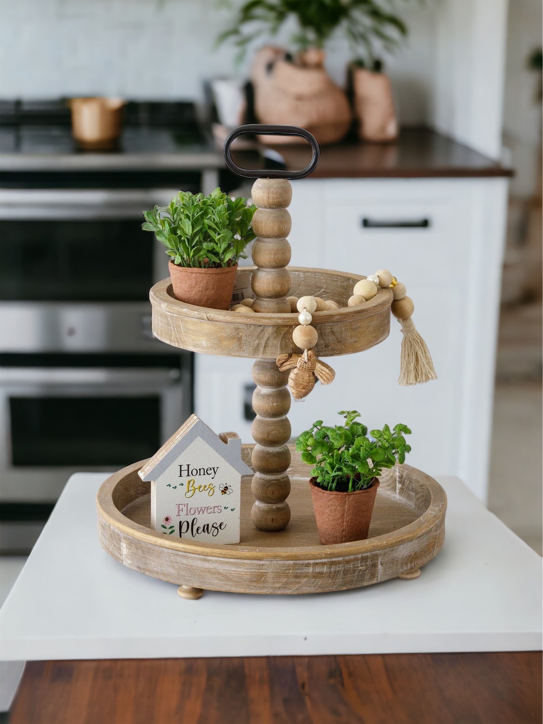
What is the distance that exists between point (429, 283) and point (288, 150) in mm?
542

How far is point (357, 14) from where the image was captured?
2781mm

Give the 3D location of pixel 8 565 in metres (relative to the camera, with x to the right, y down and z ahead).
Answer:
(-0.75, 0.59, 2.38)

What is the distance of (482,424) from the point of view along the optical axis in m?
2.32

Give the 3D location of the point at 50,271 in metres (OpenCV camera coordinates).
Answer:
(-0.59, -0.24, 2.21)

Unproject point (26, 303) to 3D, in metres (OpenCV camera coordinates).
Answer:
(-0.66, -0.16, 2.23)

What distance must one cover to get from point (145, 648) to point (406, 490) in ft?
1.33

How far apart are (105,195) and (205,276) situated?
137cm

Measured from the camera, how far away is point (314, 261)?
7.11 feet

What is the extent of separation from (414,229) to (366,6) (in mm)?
979

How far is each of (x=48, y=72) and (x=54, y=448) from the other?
1.29 metres

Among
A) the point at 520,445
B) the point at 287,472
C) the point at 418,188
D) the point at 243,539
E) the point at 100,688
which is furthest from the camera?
the point at 520,445

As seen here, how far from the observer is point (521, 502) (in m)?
2.72

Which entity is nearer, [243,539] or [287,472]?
[243,539]

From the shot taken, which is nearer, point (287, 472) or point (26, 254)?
point (287, 472)

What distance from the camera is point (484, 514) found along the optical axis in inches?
41.0

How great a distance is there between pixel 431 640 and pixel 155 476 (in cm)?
31

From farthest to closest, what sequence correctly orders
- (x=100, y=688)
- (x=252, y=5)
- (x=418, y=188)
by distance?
(x=252, y=5)
(x=418, y=188)
(x=100, y=688)

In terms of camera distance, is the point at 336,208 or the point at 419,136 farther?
the point at 419,136

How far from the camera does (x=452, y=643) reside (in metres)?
0.77

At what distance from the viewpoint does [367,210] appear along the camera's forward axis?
84.4 inches

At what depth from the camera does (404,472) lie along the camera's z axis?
1032 mm

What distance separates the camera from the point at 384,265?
2189mm
